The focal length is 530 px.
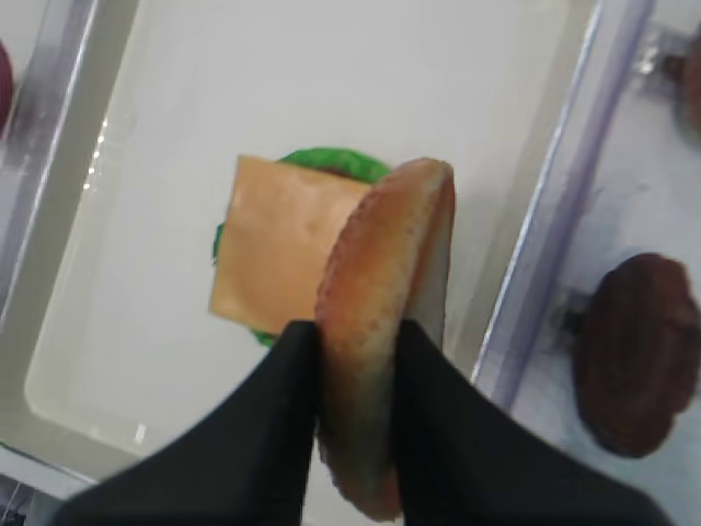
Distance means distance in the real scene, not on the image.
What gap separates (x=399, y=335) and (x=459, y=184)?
201 millimetres

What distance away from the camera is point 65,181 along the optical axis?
0.308 m

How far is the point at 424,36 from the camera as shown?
0.295m

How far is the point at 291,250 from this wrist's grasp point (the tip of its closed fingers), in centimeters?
13.7

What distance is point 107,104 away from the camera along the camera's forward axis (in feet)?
1.032

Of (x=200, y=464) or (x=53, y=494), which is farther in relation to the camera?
(x=53, y=494)

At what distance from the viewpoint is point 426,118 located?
0.971 ft

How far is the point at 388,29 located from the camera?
0.972 feet

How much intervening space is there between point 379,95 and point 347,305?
0.217 m

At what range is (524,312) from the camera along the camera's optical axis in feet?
0.963

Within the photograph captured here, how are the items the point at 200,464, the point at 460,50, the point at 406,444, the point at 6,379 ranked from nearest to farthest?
the point at 200,464 → the point at 406,444 → the point at 460,50 → the point at 6,379

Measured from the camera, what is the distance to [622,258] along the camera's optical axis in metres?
0.289

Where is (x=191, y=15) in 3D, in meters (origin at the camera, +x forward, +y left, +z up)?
(0.308, 0.093, 0.132)

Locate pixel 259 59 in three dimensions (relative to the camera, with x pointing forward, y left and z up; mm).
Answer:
(305, 54, 106)

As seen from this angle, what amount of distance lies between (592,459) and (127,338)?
274mm

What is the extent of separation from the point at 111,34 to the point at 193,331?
0.175 metres

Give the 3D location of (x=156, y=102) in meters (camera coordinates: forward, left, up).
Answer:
(0.313, 0.115, 0.084)

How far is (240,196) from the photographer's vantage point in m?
0.259

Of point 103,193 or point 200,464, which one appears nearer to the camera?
point 200,464

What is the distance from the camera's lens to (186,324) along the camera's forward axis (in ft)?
1.043

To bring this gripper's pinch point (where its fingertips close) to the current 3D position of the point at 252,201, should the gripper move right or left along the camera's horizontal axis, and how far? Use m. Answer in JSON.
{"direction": "left", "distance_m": 0.048}

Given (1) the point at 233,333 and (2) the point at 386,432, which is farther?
(1) the point at 233,333

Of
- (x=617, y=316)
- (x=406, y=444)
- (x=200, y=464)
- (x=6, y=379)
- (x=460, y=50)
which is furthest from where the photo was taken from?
(x=6, y=379)

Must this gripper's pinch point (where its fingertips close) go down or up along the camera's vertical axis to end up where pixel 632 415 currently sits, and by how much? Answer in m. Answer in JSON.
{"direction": "down", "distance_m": 0.047}

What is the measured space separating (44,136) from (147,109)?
5.7 centimetres

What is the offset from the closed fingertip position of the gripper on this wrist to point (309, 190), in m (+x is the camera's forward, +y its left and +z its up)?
(0.129, 0.020, 0.052)
